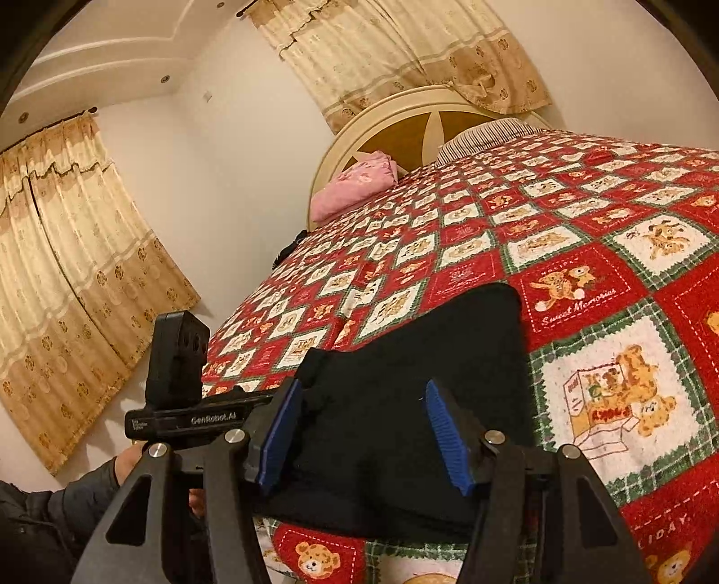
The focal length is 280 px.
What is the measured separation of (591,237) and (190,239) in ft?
7.233

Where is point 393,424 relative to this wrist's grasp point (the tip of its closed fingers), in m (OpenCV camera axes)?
(0.017, 0.034, 0.027)

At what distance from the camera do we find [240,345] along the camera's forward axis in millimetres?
607

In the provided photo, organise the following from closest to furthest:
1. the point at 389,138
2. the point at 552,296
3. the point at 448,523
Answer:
the point at 448,523 < the point at 552,296 < the point at 389,138

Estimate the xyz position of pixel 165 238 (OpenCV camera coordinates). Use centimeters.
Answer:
(-140.1, -50.1, 154.2)

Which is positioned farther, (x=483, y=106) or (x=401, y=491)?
(x=483, y=106)

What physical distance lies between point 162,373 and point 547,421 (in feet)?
0.841

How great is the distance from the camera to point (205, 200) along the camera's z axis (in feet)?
6.263

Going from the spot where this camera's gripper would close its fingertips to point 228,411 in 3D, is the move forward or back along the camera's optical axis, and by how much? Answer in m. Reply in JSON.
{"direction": "forward", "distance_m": 0.034}

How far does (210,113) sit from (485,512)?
285.2 centimetres

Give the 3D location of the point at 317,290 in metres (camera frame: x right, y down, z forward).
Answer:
(-0.097, -0.039, 0.585)

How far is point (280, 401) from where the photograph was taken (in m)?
0.096

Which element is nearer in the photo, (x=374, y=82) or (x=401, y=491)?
(x=401, y=491)

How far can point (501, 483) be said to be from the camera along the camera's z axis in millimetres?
53

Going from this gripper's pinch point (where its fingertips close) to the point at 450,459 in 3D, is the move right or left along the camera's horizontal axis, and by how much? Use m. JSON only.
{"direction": "right", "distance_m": 0.028}

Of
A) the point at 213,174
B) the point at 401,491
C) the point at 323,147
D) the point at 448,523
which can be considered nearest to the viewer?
the point at 448,523

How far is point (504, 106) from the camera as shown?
46.51 inches

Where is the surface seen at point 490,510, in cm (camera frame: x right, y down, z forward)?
(2.9, 4.6, 4.6)

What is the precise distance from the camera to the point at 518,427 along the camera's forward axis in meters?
0.104

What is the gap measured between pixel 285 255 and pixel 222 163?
1178 mm

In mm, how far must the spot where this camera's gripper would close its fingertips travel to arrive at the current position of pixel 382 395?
58

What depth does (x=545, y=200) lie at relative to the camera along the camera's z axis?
36.1 cm

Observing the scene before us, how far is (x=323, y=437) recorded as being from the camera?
18.3 cm

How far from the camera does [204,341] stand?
0.834 feet

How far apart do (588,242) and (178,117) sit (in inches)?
120.88

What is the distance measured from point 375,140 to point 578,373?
1.905 m
